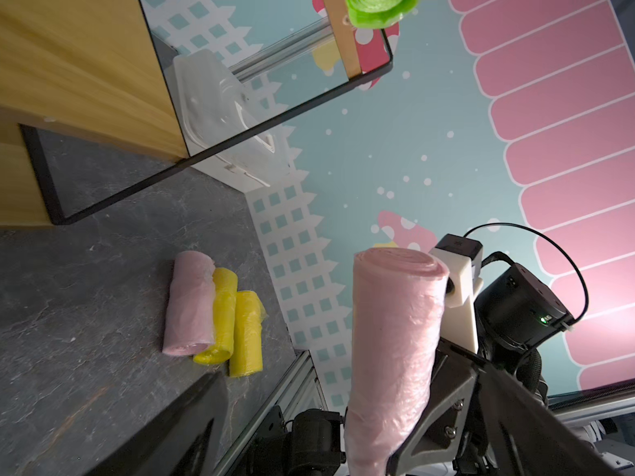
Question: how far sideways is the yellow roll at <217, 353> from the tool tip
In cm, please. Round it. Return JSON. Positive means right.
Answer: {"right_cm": -19}

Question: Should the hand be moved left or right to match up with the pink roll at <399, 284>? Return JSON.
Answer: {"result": "right"}

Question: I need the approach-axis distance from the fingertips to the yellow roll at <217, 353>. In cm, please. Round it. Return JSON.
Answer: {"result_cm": 21}

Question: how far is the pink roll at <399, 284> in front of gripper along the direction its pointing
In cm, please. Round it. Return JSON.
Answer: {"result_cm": 5}

